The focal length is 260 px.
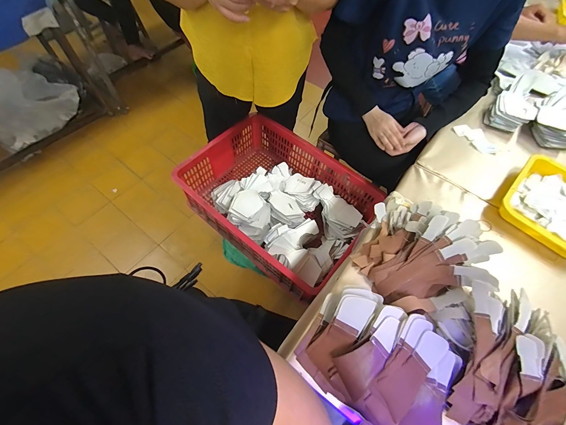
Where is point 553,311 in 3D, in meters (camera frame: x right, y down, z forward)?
(0.517, 0.189, 0.494)

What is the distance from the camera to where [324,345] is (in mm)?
436

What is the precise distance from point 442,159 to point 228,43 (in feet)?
2.074

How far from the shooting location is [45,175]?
1.409 meters

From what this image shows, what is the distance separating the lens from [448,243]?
47.3 centimetres

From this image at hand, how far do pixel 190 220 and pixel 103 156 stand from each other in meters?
0.688

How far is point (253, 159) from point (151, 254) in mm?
696

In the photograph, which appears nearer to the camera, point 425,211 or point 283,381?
point 283,381

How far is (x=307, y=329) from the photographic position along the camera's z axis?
1.534ft

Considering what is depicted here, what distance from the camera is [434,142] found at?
0.715 m

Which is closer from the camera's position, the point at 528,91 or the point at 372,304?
the point at 372,304

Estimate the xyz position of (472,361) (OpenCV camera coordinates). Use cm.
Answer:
(30.4, 23.9, 41.4)

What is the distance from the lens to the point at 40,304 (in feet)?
0.478

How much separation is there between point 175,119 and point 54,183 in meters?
0.795

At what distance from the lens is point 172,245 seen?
1.306 metres

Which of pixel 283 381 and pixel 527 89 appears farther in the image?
pixel 527 89

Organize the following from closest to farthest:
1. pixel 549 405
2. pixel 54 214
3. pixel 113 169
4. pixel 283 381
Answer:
pixel 283 381, pixel 549 405, pixel 54 214, pixel 113 169

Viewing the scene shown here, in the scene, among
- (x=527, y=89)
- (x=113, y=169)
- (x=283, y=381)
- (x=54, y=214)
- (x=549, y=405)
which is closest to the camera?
(x=283, y=381)

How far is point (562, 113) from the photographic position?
756mm

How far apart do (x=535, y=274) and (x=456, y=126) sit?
0.439 metres

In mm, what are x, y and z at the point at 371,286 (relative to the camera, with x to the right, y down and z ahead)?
(175, 147, 511)

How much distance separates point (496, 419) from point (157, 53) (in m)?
2.419

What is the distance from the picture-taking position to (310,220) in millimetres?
911
